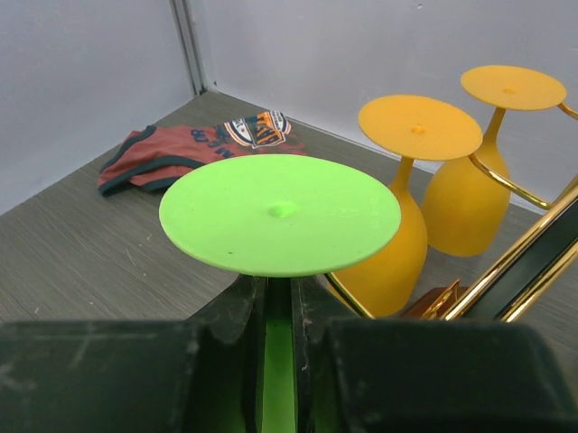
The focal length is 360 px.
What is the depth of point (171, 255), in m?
0.502
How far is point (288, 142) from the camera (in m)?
0.637
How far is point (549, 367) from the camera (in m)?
0.032
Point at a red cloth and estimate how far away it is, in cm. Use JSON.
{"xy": [155, 155], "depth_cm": 56.7}
